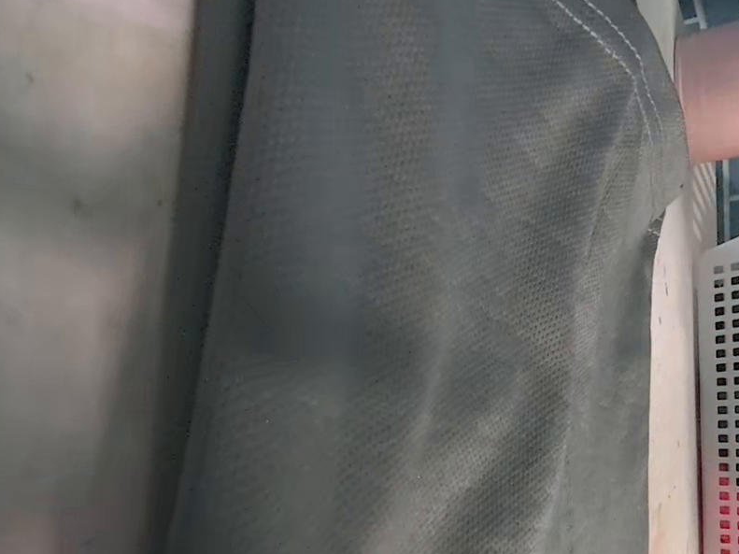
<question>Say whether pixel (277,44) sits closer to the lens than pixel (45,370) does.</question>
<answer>No</answer>
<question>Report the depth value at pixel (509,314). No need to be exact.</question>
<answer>Around 14 cm</answer>
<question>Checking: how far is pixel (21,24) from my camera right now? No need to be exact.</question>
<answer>Around 9 cm</answer>
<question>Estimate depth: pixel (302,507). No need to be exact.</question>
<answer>Around 10 cm</answer>
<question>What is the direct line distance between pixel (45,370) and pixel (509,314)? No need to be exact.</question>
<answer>Around 9 cm</answer>
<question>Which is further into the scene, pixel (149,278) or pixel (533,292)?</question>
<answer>Pixel (533,292)</answer>
